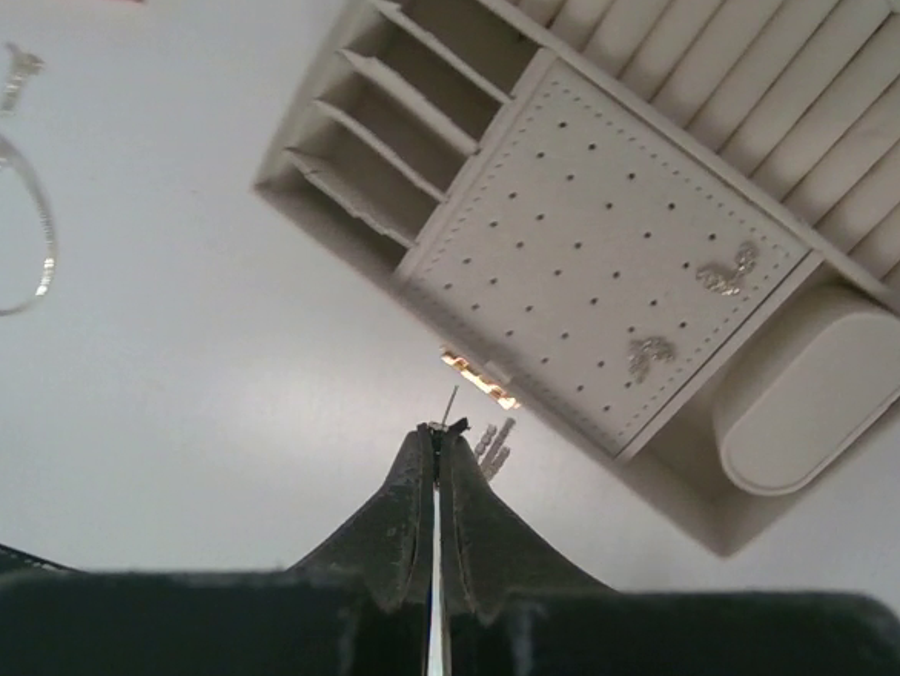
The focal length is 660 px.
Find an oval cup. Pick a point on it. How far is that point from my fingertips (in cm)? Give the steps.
Where the fingertips would meet: at (437, 442), depth ≈ 14.9 cm
Oval cup: at (814, 392), depth ≈ 21.0 cm
Ahead = object depth - fingertip depth = 21.0 - 14.9 = 6.1 cm
Right of the fingertips ≈ 11.9 cm
Down from the fingertips ≈ -0.9 cm
Distance = √(ahead² + right² + down²) = √(6.1² + 11.9² + (-0.9)²) = 13.4 cm
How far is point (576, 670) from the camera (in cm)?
3.1
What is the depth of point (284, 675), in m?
0.03
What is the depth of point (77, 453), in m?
0.43
